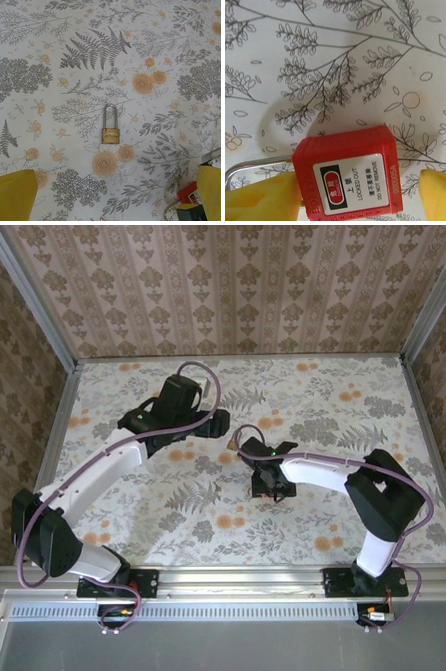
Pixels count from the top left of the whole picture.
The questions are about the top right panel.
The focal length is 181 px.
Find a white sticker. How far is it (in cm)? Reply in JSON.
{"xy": [353, 182], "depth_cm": 8.0}
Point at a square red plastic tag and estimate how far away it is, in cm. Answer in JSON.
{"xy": [348, 152], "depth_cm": 7.7}
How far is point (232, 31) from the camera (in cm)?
8.1
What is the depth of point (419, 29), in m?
0.084
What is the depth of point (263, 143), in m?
0.094
